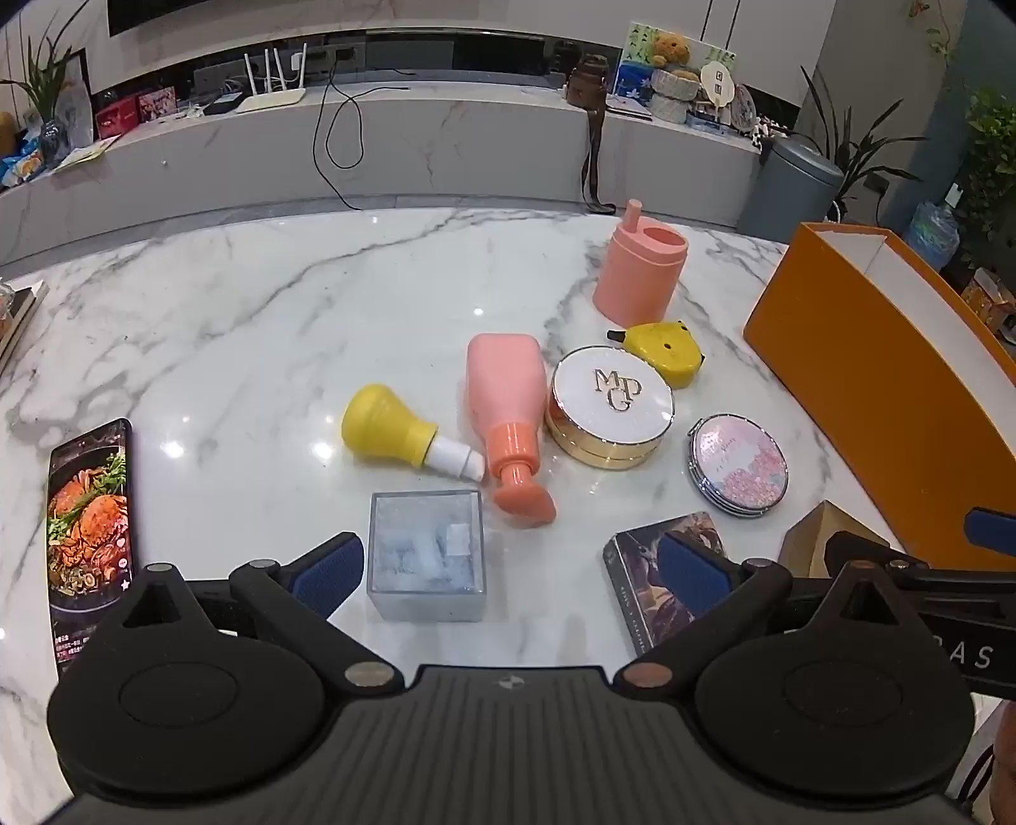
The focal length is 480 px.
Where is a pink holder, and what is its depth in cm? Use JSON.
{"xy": [647, 253], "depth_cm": 29.6}
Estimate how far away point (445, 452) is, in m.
0.24
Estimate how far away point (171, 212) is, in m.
1.10
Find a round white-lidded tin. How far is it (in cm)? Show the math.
Position in the image: (608, 416)
Edges: (551, 380), (662, 435)
Size in the image = √((662 − 551)² + (435 − 380)²) = 124 px
Physical size ≈ 7.0 cm
Distance from the camera = focal length × physical size ÷ size in the image = 480 × 7.0 ÷ 124 = 27.1 cm
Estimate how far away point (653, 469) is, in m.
0.27
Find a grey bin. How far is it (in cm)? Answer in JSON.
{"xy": [795, 190], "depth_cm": 106.1}
